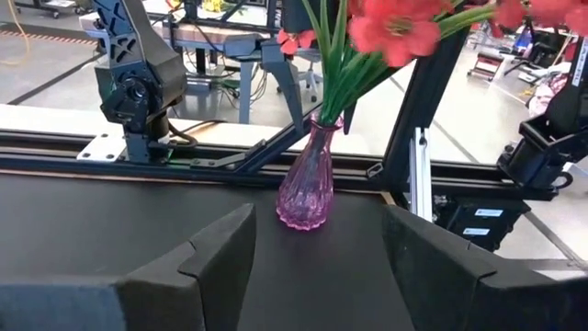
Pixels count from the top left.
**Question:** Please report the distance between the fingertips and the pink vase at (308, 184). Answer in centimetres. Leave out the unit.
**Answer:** 22.1

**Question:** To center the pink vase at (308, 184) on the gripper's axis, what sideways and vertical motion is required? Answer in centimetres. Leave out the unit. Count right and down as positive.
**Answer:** (0.3, 7.4)

